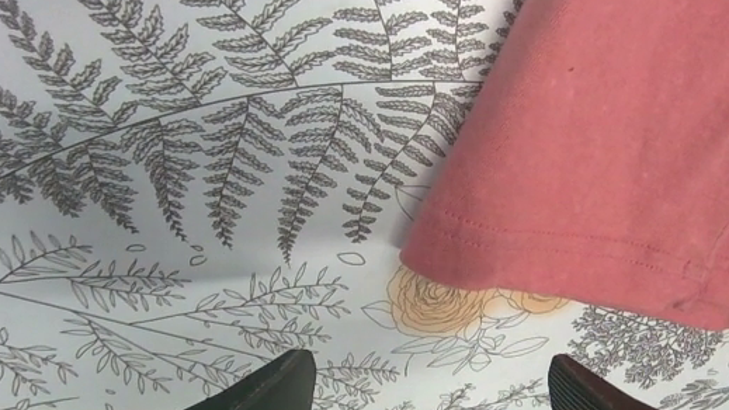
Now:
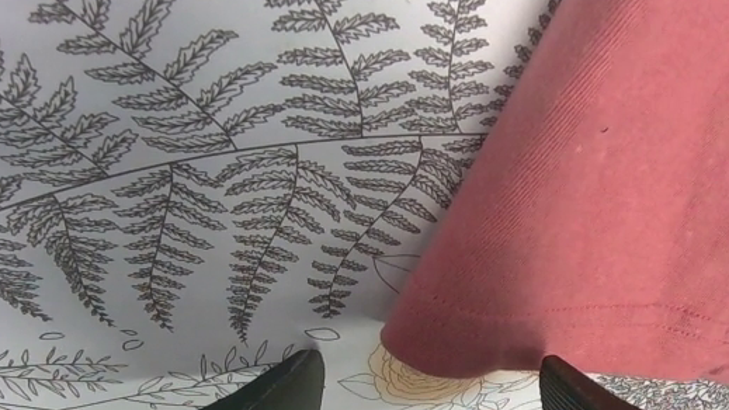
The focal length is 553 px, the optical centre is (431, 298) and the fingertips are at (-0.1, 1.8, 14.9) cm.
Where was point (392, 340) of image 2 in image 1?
[410, 255]
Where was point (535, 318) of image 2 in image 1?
[525, 238]
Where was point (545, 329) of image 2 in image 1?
[534, 249]
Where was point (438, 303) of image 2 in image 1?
[448, 217]
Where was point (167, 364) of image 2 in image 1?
[223, 281]
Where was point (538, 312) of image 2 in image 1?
[528, 231]
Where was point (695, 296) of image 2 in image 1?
[656, 233]
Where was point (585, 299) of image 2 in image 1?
[564, 226]
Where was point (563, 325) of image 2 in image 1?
[548, 248]
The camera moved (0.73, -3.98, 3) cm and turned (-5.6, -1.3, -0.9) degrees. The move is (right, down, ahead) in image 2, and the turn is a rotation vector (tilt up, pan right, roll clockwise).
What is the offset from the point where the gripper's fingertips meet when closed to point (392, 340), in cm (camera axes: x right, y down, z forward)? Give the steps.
Match in image 1: (410, 255)
Lens distortion: small
With the camera's turn undone = (410, 255) rotated by (5.6, 1.3, 0.9) degrees = (423, 200)
Shift in y = 200 - 340 = -140 px
Pixels from centre = 200 - 298 = -98 px
Depth = (focal length * move down - pixels from centre * move ahead) / shift = (553 * (-3.98) - (-98) * 3) / (-140) = (-2200.94 - (-294)) / (-140) = -1906.94 / (-140) = 13.6 cm
Right of the camera = (x - centre x) * depth / focal length = (392 - 431) * 13.6 / 553 = -1.0 cm
Down from the camera = (y - centre y) * depth / focal length = (340 - 298) * 13.6 / 553 = 1.0 cm
From the fingertips = (right, down, depth) - fingertips = (-1.0, 1.0, 13.6) - (-0.1, 1.8, 14.9) = (-0.9, -0.8, -1.3) cm
Between the fingers? maybe
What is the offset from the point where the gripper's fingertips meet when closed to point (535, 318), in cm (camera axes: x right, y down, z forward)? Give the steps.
Match in image 1: (525, 238)
Lens distortion: small
With the camera's turn undone = (525, 238) rotated by (5.6, 1.3, 0.9) degrees = (541, 184)
Shift in y = 184 - 318 = -134 px
Pixels from centre = 184 - 298 = -114 px
Depth = (focal length * move down - pixels from centre * move ahead) / shift = (553 * (-3.98) - (-114) * 3) / (-134) = (-2200.94 - (-342)) / (-134) = -1858.94 / (-134) = 13.9 cm
Right of the camera = (x - centre x) * depth / focal length = (535 - 431) * 13.9 / 553 = 2.6 cm
Down from the camera = (y - centre y) * depth / focal length = (318 - 298) * 13.9 / 553 = 0.5 cm
From the fingertips = (right, down, depth) - fingertips = (2.6, 0.5, 13.9) - (-0.1, 1.8, 14.9) = (2.7, -1.3, -1.0) cm
Between the fingers? maybe
